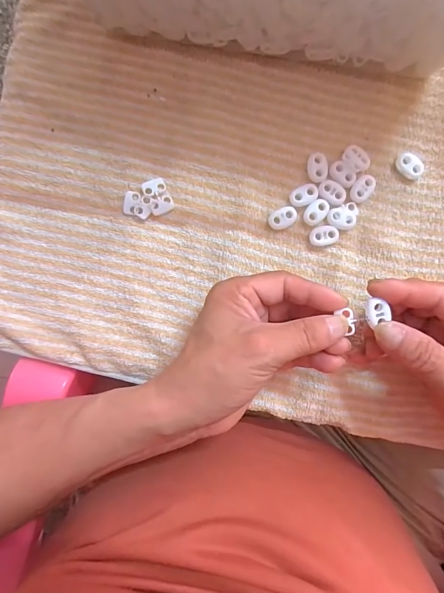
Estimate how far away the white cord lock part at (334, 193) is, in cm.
27.2
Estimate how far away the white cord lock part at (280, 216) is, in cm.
27.7
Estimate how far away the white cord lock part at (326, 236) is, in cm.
27.6
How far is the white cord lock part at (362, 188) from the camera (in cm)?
27.3
